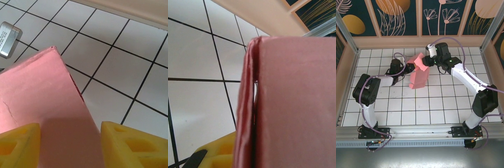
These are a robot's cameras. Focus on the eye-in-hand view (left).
Question: Is the robot's tool lined up with the paper box at pixel (x=34, y=89), allowing 1 centimeter of error? Write 1 for yes and 0 for no.
Answer: 0

